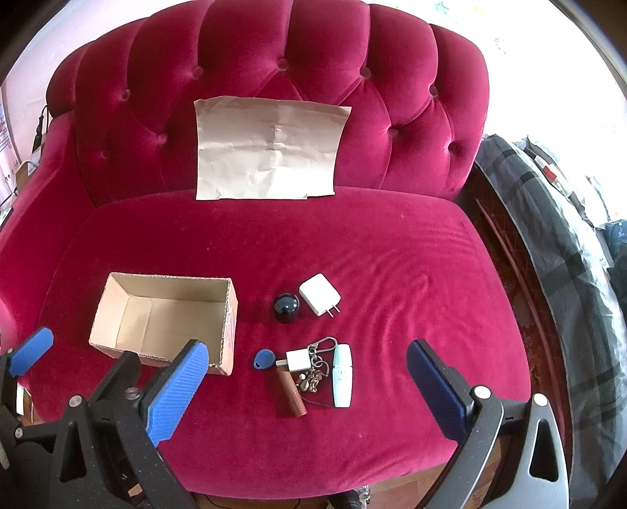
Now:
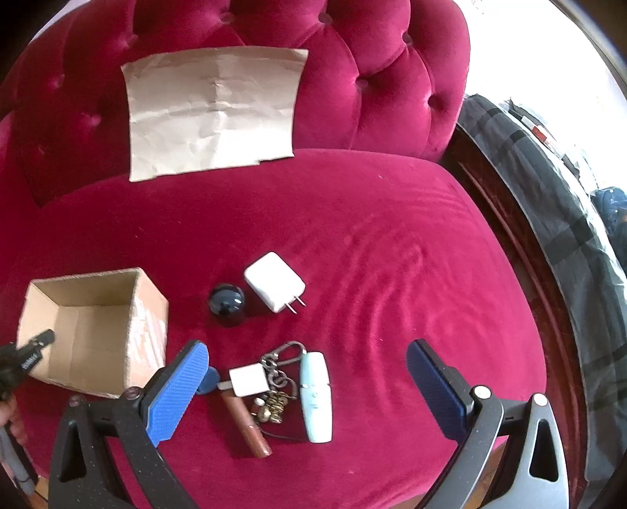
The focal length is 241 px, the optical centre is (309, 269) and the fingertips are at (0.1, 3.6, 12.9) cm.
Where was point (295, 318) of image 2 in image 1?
[332, 321]
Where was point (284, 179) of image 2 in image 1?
[327, 215]
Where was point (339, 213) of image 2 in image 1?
[367, 246]
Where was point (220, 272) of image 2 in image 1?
[279, 284]
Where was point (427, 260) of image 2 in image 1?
[432, 287]
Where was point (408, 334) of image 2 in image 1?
[409, 342]
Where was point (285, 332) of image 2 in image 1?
[324, 330]
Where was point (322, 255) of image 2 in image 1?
[353, 278]
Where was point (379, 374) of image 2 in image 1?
[386, 367]
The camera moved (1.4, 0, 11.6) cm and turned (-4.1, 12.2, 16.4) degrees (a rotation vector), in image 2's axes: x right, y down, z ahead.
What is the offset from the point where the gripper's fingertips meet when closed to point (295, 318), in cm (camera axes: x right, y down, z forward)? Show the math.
In image 1: (332, 321)
Lens distortion: small
Without the rotation = (332, 321) rotated by (4.1, -12.2, -16.4) degrees = (292, 302)
Shift in y = 302 - 318 = -16 px
Pixels from centre = 302 - 269 = 33 px
Depth = (focal length * move down - pixels from centre * move ahead) / shift = (241 * 0 - 33 * 11.6) / (-16) = (0 - 382.8) / (-16) = -382.8 / (-16) = 23.9 cm
Right of the camera = (x - centre x) * depth / focal length = (295 - 309) * 23.9 / 241 = -1.4 cm
Down from the camera = (y - centre y) * depth / focal length = (318 - 269) * 23.9 / 241 = 4.9 cm
Offset = (right, down, depth) - fingertips = (-1.4, 4.9, 23.9) - (0.1, 3.6, 12.9) = (-1.5, 1.3, 11.0) cm
Between the fingers? no
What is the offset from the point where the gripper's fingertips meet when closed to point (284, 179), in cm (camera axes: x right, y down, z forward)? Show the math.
In image 1: (327, 215)
Lens distortion: too large to triangulate
Depth: about 32.7 cm
Right of the camera: about -3.6 cm
Down from the camera: about -12.9 cm
Offset = (right, down, depth) - fingertips = (-3.6, -12.9, 32.7) - (0.1, 3.6, 12.9) = (-3.7, -16.5, 19.8) cm
Between the fingers? no
